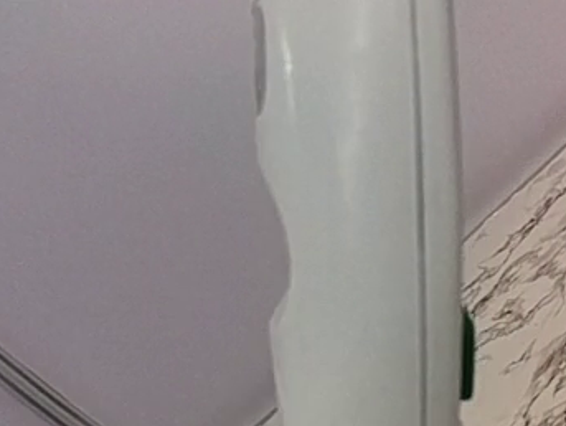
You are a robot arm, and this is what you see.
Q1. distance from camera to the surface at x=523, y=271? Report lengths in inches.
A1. Close to 18.1 in.

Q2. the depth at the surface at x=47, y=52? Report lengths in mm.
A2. That's 581 mm.

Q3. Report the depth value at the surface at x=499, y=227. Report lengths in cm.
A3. 54.7 cm, roughly.

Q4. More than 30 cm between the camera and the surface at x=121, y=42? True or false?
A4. True

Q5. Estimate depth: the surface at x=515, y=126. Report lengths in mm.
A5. The depth is 590 mm.

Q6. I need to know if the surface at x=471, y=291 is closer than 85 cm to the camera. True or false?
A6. True

